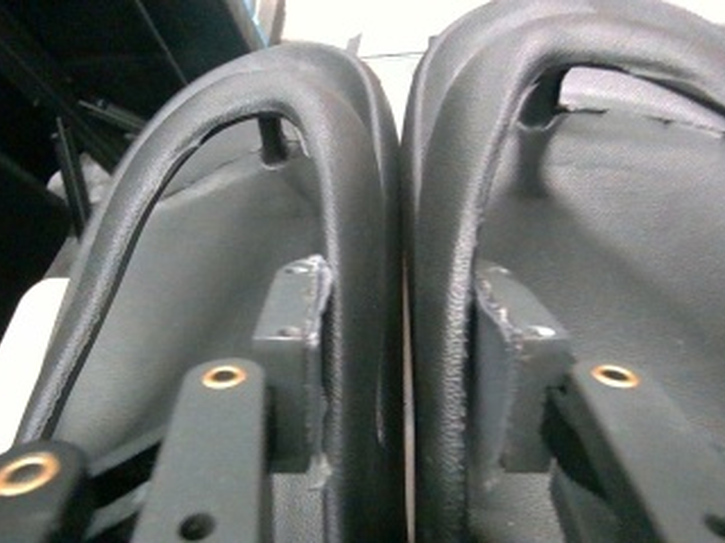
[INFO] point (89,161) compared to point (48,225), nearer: point (48,225)
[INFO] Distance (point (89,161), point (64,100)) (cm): 28.4
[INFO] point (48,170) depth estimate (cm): 115.6
